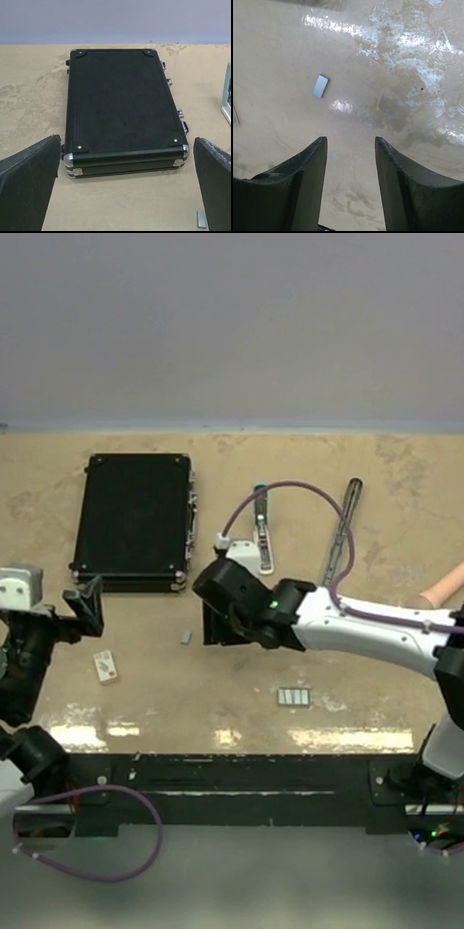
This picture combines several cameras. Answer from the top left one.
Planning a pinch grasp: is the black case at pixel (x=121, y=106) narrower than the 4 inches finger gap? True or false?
false

